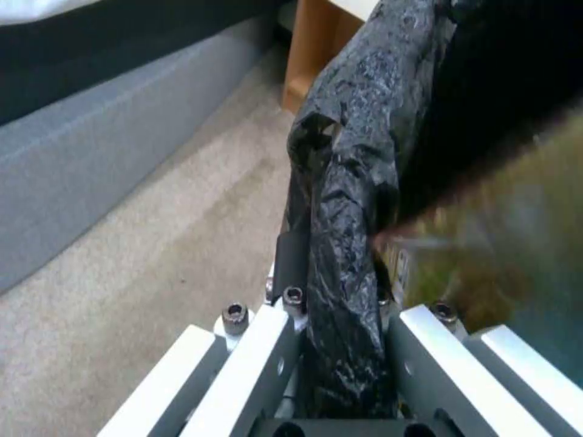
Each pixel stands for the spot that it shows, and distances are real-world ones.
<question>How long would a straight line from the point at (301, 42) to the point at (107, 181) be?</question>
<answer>58.7 cm</answer>
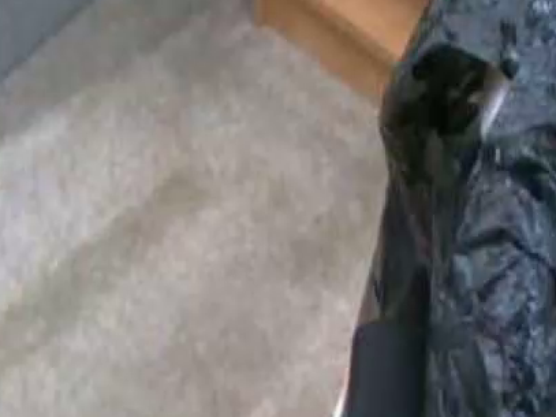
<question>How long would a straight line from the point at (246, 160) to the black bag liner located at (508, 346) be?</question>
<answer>61.4 cm</answer>
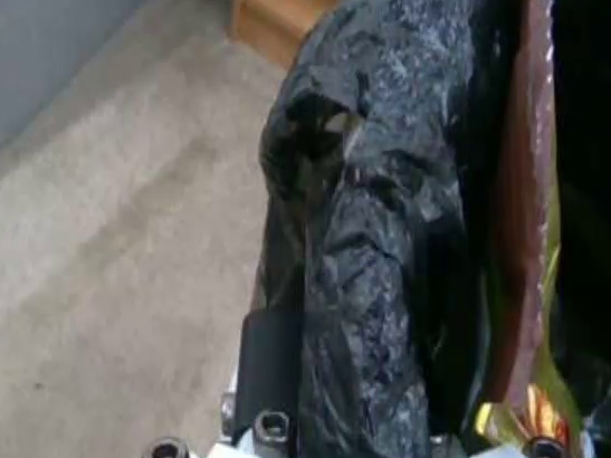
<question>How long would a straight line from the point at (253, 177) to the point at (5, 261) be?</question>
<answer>31.7 cm</answer>
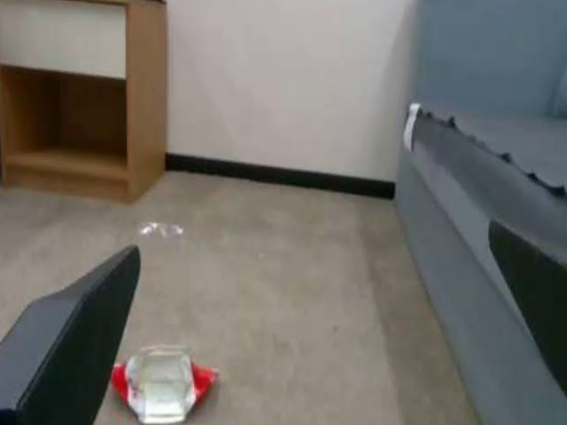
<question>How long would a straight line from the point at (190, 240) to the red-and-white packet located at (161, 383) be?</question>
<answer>51.8 cm</answer>
